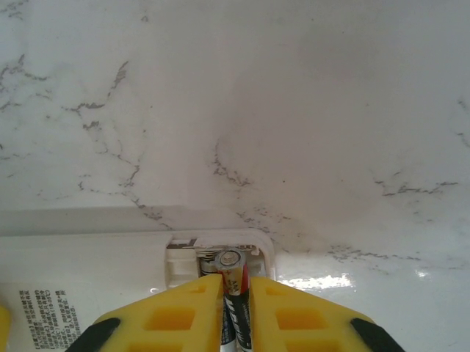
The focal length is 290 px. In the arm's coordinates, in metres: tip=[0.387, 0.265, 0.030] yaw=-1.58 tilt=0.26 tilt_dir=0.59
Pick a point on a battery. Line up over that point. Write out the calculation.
Battery: pixel (230, 260)
Where the gripper would land: (237, 286)
Error right in the picture ~ -0.002 m
Error up in the picture ~ 0.009 m
Picture right, in the arm's axes = (cos(yaw), sin(yaw)) = (cos(-1.58), sin(-1.58)) = (-0.009, -1.000)
Picture up, in the arm's axes = (-sin(yaw), cos(yaw)) = (1.000, -0.009)
Move = error right * picture right + error up * picture up = -0.002 * (-0.009, -1.000) + 0.009 * (1.000, -0.009) = (0.009, 0.002) m
Goal = tip + move = (0.387, 0.265) + (0.009, 0.002) = (0.396, 0.267) m
Distance to move = sqrt(0.009**2 + 0.002**2) = 0.009 m
Lined up before the move (within 0.02 m)? 0.009 < 0.02, so yes
